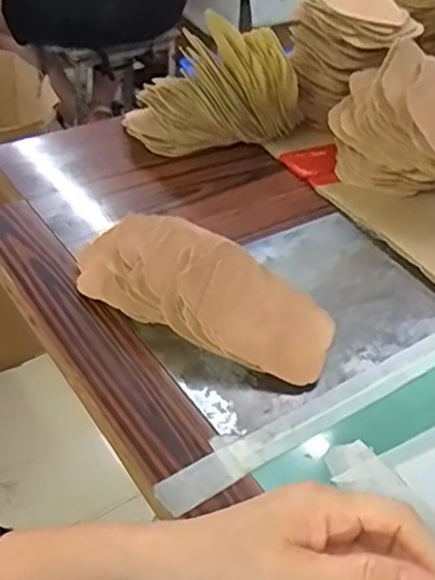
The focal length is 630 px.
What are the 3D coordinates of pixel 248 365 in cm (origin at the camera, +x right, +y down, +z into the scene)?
(2.0, 5.3, 42.9)

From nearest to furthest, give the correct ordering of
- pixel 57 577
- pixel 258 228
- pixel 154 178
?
pixel 57 577
pixel 258 228
pixel 154 178

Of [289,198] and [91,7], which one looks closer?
[289,198]

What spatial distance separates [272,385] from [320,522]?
152 mm

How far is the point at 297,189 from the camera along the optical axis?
2.023 feet

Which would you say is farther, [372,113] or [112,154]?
[112,154]

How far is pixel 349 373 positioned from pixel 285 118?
12.30 inches

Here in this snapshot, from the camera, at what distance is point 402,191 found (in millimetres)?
614

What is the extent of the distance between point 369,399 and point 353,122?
29.0cm

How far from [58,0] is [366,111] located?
1074mm

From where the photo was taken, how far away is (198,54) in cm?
61.9

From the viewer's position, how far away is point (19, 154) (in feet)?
2.009

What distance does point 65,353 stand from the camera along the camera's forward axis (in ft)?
1.433

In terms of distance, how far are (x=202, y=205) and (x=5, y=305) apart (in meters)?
0.817

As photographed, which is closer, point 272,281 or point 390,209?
point 272,281

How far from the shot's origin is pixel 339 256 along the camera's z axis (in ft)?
1.805

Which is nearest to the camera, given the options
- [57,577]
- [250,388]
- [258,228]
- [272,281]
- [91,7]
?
[57,577]

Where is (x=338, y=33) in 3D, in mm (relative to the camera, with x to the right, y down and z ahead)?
(112, -240, 639)

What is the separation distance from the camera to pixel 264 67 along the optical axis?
0.624 meters

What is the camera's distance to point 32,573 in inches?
11.61

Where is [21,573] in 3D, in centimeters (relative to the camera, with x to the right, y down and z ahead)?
(-9.9, 14.3, 29.6)

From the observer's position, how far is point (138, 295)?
45.7 cm

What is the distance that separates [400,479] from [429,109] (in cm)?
32.4
